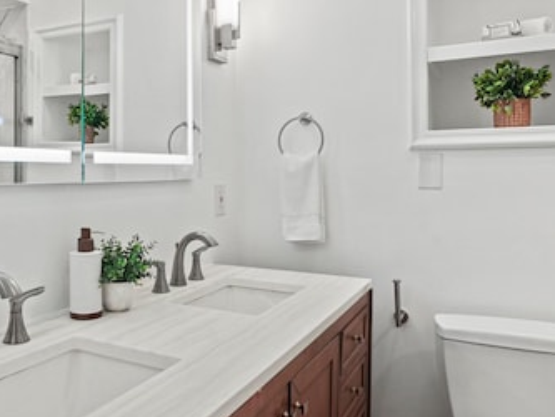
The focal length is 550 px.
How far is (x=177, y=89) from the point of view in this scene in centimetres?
194

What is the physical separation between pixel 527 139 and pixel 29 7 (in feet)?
5.24

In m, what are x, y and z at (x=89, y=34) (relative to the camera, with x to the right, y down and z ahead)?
(-0.53, -0.49, 1.47)

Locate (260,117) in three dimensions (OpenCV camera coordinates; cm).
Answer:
(-8, -39, 233)

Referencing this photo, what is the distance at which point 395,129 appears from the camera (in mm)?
2112

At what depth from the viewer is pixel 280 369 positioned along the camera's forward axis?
1.18 m

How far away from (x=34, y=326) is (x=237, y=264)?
117 cm

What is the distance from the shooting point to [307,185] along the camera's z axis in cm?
218

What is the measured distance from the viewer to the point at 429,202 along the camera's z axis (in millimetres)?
2100

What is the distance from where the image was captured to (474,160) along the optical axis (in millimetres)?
2033

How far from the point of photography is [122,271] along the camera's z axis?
1.42 meters

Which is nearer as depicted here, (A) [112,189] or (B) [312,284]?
(A) [112,189]

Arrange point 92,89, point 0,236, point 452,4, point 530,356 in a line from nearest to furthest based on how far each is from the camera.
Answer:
1. point 0,236
2. point 92,89
3. point 530,356
4. point 452,4

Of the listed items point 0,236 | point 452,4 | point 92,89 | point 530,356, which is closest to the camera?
point 0,236

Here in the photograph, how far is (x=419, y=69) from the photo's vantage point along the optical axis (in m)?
2.06

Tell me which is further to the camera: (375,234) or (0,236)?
(375,234)

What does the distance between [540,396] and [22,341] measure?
1.50 metres

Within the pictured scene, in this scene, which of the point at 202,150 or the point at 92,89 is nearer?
the point at 92,89

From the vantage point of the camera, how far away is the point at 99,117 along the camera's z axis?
1516mm

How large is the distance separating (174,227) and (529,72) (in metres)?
1.31

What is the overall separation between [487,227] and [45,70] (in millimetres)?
1546

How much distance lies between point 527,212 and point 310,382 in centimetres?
106

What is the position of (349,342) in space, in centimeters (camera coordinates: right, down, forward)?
(20, 40, 173)
